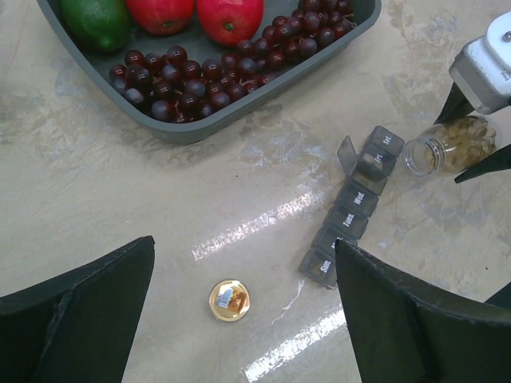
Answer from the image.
1. Want to know: the bottle or the gold lid, nearer the gripper tips?
1. the gold lid
2. the bottle
1
